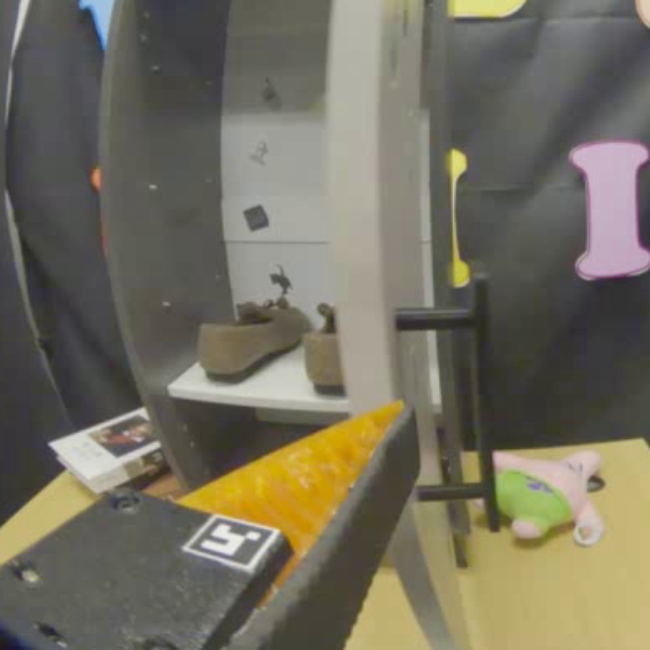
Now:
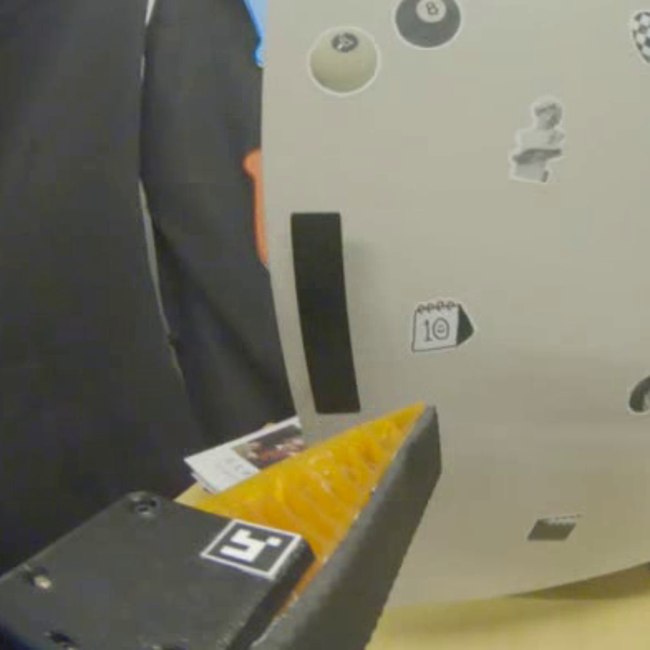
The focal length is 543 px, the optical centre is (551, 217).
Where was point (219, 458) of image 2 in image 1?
[77, 443]
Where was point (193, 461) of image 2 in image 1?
[56, 447]
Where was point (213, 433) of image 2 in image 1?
[77, 425]
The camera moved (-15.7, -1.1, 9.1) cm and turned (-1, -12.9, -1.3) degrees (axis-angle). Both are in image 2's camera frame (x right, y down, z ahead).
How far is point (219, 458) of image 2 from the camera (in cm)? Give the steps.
Same point in image 1: (77, 443)
Lens distortion: too large to triangulate
Depth: about 65.3 cm
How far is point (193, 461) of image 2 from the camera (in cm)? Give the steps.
Same point in image 1: (56, 447)
Lens distortion: too large to triangulate
Depth: about 63.2 cm
